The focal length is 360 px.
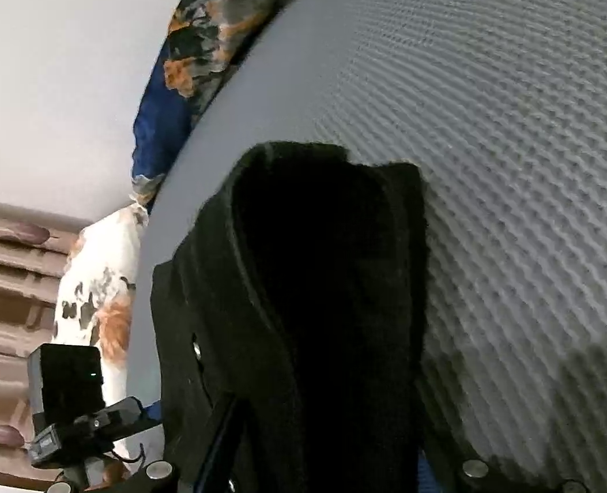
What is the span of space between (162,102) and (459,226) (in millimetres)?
558

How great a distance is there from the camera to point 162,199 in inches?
26.95

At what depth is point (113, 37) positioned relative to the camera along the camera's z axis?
0.488 metres

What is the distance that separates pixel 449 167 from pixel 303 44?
22.3 centimetres

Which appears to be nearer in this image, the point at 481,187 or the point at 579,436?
the point at 579,436

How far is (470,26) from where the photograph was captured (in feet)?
0.402

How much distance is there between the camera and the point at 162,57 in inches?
18.40

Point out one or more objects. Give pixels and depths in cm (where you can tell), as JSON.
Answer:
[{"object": "white patterned pillow", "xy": [102, 287], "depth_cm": 76.9}, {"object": "mattress", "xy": [573, 177], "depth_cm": 7.7}, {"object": "pants", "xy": [315, 293]}]

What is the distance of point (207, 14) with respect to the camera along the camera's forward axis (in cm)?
38.4

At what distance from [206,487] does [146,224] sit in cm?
84.6

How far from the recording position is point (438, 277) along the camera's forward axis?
10.9 cm

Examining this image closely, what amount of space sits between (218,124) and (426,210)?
0.381 m

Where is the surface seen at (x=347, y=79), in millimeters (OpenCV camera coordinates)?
(25, -100, 194)

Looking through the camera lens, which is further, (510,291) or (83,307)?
(83,307)

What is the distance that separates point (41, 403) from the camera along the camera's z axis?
231 mm

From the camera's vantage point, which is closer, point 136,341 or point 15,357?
point 136,341

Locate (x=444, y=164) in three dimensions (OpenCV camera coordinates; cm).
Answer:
(5.0, -3.1, 11.9)

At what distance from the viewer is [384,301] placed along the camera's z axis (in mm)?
110
